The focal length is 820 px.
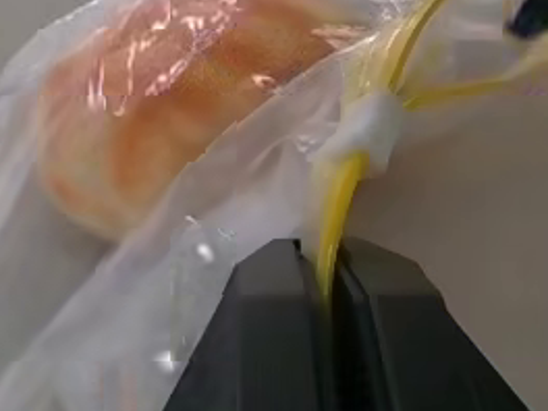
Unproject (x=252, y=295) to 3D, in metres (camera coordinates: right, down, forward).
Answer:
(-0.002, 0.009, 0.079)

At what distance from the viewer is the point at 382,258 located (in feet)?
0.286

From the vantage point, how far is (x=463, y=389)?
7.0 cm

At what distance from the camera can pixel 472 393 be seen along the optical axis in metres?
0.069

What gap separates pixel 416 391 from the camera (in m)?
0.068

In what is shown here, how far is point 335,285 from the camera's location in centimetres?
8.6

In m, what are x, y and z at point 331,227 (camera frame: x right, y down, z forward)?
(0.006, 0.003, 0.092)

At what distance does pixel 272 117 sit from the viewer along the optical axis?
0.161m

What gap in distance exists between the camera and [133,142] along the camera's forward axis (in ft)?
0.579

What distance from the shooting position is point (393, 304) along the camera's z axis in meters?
0.077

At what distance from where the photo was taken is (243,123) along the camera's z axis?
0.165 m
